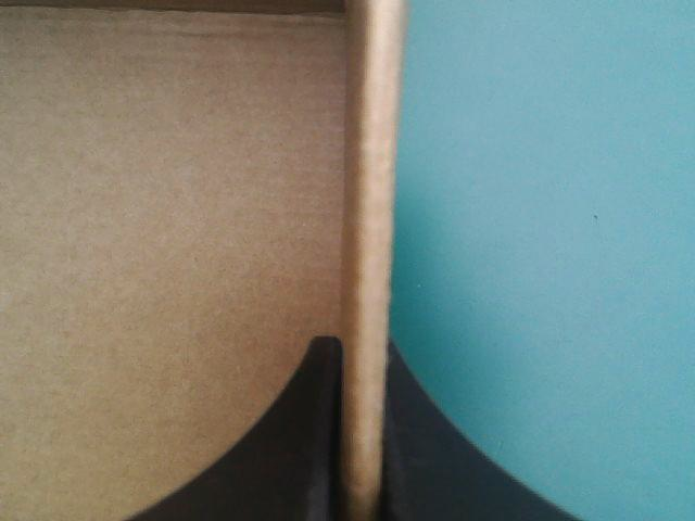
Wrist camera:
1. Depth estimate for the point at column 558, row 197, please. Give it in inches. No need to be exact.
Roughly 11 inches.
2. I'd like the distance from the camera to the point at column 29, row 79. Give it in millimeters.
Roughly 157 millimeters.
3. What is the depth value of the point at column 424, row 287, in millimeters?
Roughly 294 millimeters.
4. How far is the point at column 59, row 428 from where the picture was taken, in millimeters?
Roughly 171 millimeters.
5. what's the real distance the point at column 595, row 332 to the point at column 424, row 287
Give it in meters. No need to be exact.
Roughly 0.09 meters.
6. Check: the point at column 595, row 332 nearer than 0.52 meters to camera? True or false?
True.
